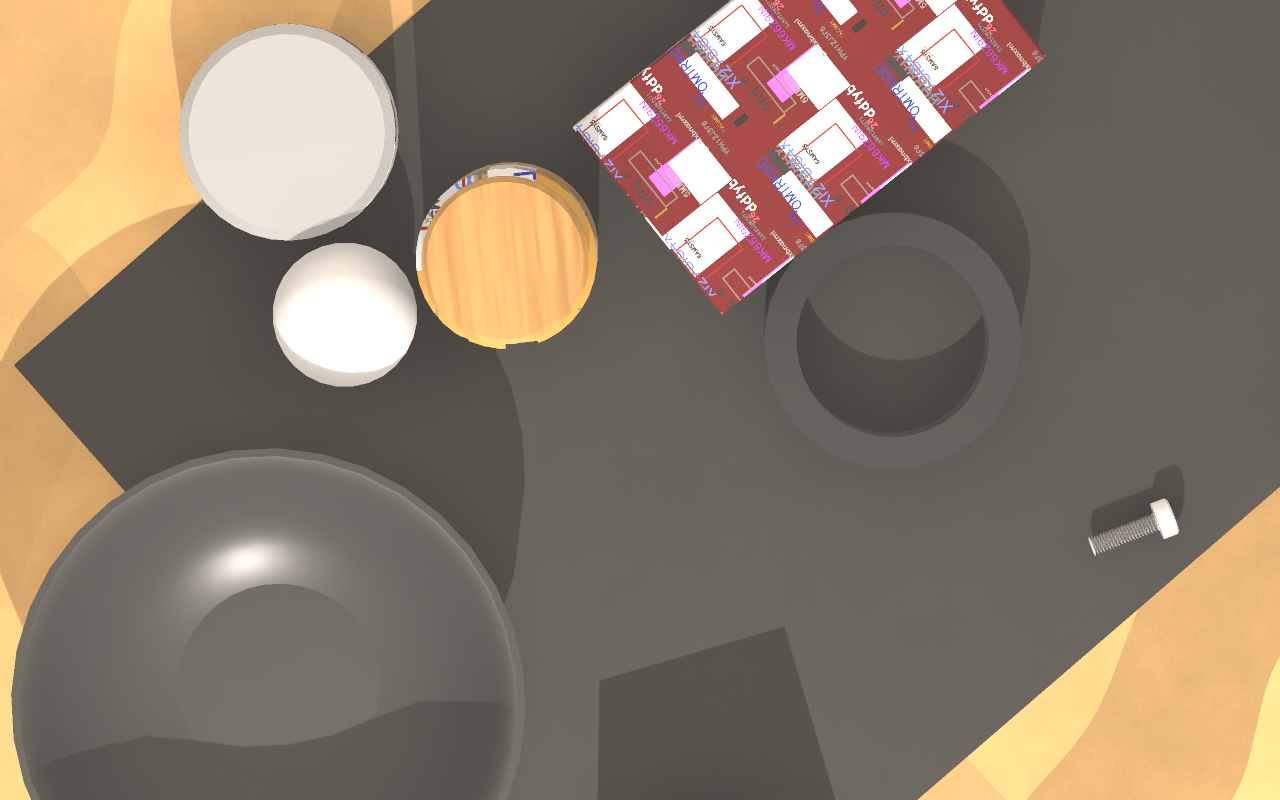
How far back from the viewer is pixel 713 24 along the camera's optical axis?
2.21m

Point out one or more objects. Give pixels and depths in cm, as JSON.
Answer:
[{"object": "box", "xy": [794, 121], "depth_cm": 221.7}, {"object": "jar", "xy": [507, 255], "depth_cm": 215.8}]

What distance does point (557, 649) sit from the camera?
2292mm

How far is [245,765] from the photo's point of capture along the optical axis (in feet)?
7.52

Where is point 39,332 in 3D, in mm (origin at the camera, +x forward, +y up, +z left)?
(2284, 27, 239)

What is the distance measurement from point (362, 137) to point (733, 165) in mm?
148

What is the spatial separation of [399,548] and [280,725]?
90 millimetres

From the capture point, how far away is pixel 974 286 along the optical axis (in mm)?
2259

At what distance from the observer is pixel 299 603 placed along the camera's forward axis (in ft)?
7.50

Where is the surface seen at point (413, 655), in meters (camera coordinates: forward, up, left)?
(2.284, -0.102, 0.090)

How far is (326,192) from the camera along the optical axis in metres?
2.25

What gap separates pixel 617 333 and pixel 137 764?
0.843 feet

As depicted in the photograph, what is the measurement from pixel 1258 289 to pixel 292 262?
0.39m

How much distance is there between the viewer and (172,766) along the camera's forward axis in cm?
228.8

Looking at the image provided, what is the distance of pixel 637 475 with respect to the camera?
7.505 ft
